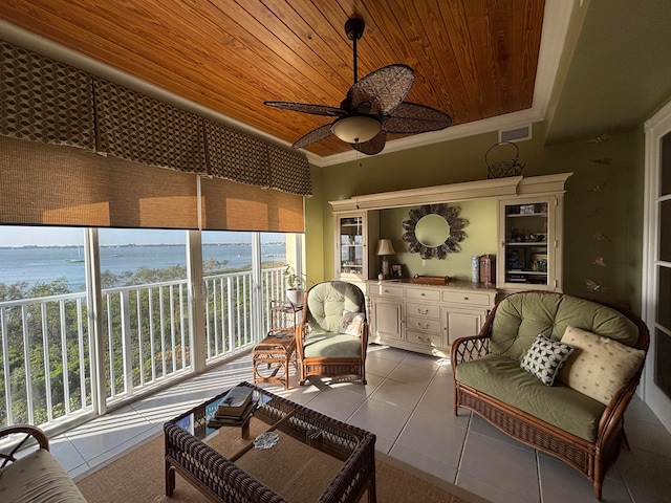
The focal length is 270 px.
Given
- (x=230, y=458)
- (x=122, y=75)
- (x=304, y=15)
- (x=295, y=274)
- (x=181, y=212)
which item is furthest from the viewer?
(x=295, y=274)

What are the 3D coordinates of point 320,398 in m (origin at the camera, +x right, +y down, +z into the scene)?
(-0.14, 1.34, 2.47)

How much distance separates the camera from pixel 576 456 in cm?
156

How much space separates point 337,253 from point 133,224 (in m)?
2.40

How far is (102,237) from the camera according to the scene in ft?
7.37

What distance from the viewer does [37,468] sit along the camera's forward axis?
1.23 meters

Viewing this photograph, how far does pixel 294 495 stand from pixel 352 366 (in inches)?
52.4

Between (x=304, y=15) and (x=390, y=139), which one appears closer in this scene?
(x=304, y=15)

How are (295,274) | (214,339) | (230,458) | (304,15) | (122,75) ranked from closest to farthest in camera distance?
(230,458) < (304,15) < (122,75) < (214,339) < (295,274)

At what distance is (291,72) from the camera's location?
7.16 ft

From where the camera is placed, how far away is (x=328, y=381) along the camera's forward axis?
2.78m

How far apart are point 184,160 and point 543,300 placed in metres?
3.35

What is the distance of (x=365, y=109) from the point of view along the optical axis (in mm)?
1505

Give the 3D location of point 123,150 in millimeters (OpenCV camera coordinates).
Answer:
(-1618, -771, 2076)

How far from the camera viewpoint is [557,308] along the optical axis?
7.14ft

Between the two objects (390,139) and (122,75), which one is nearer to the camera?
(122,75)

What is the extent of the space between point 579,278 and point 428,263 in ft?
4.97

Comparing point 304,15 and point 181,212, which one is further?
point 181,212

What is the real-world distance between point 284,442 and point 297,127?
9.84ft

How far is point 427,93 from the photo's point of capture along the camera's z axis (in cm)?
252

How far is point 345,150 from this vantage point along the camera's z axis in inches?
155

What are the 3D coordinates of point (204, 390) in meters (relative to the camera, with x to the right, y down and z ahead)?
(-1.27, 1.35, 2.65)

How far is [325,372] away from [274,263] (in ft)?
6.19
